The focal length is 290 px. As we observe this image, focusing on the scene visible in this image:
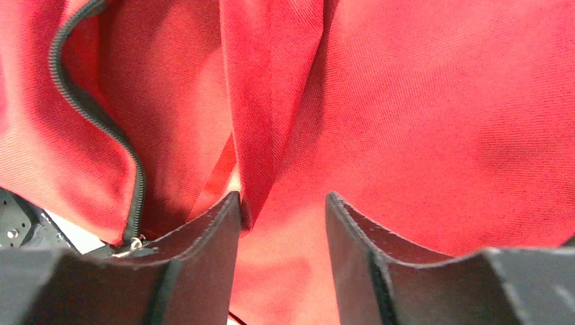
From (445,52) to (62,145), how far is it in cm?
20.5

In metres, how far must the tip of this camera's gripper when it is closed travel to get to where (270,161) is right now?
0.019

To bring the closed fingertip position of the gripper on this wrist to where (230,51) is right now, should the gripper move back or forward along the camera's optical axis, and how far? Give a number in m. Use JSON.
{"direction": "back", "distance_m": 0.025}

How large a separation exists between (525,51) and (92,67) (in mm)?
210

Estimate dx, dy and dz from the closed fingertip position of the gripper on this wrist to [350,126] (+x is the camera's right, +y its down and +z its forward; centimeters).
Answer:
(3.8, -3.8, 1.8)

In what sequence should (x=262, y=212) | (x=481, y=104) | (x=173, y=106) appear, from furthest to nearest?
1. (x=262, y=212)
2. (x=173, y=106)
3. (x=481, y=104)

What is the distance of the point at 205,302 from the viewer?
8.2cm

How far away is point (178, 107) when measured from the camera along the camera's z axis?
0.569 ft

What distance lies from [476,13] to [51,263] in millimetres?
176

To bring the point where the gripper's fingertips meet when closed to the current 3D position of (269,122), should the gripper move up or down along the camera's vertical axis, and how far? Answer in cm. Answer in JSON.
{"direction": "up", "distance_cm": 3.7}

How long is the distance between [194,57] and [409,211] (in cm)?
15.1

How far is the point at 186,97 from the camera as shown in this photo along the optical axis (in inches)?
6.75

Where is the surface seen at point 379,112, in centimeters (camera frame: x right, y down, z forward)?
(5.2, -2.9, 16.2)

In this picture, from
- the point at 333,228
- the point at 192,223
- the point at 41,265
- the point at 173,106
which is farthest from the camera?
the point at 173,106

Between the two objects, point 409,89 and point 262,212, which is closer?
point 409,89

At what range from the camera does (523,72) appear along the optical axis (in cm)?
13.3

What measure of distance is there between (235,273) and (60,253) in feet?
0.608

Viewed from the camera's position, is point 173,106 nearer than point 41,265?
No

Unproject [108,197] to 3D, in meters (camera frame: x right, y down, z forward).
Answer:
(-0.105, 0.020, 0.173)

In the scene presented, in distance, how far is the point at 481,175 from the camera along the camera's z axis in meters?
0.152

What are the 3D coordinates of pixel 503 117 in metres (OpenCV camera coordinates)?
(0.105, -0.022, 0.141)

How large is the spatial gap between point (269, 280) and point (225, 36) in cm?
16.1

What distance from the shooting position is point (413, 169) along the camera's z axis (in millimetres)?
166

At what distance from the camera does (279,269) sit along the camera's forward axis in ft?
0.670

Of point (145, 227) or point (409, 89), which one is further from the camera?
point (145, 227)

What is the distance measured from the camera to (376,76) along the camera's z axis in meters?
0.156

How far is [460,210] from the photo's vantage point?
161 mm
